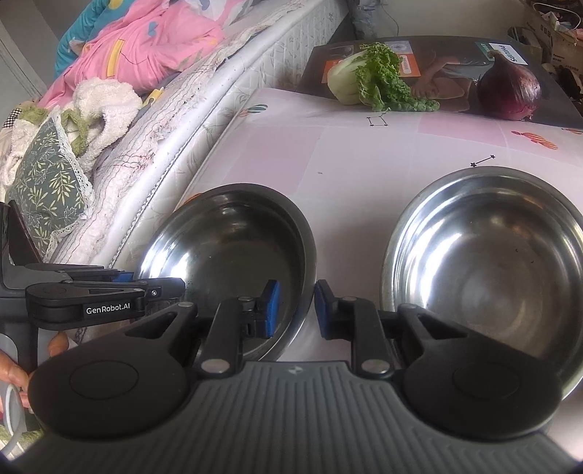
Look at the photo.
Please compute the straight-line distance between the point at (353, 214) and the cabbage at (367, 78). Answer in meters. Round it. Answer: About 0.22 meters
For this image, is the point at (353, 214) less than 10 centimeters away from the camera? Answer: No
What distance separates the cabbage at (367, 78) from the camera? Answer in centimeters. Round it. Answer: About 33 centimeters
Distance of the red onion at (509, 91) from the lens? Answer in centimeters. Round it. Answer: About 24 centimeters
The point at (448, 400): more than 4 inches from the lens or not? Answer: No
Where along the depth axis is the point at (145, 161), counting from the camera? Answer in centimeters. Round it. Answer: About 36 centimeters
